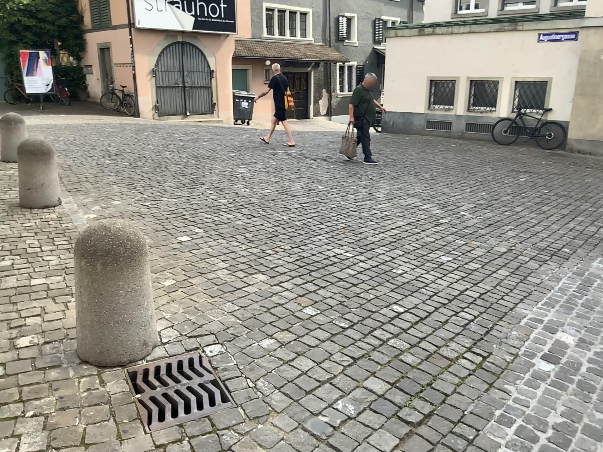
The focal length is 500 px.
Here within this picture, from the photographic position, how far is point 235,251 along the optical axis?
4105 mm

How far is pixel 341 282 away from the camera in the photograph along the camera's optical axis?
144 inches

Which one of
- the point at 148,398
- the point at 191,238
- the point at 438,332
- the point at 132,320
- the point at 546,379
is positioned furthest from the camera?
the point at 191,238

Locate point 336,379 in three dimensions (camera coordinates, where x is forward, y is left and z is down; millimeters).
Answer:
(2449, -197, 746)

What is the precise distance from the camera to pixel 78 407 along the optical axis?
2.14 meters

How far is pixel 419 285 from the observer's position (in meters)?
3.73

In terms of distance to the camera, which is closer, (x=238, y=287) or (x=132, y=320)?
(x=132, y=320)

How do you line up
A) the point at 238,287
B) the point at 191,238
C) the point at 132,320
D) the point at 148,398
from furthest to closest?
the point at 191,238 → the point at 238,287 → the point at 132,320 → the point at 148,398

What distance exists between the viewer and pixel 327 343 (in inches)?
109

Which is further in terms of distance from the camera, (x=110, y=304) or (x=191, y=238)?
(x=191, y=238)

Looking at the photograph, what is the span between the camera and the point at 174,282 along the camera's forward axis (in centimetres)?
343

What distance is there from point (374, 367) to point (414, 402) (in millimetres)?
306

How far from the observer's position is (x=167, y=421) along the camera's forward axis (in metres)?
2.10

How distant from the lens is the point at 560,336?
3.13 metres

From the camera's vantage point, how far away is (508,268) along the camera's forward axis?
13.9 feet

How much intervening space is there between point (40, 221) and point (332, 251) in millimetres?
2714

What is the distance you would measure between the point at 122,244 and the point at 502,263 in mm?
3256

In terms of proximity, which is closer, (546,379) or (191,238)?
(546,379)

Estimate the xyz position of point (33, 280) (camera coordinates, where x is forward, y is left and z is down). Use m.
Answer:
(3.34, 1.75, 0.36)

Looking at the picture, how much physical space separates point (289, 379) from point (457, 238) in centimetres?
309

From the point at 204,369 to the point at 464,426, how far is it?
4.05 ft

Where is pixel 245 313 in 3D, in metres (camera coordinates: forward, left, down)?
(3.06, 0.31, 0.53)

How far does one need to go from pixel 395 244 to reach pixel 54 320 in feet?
9.60
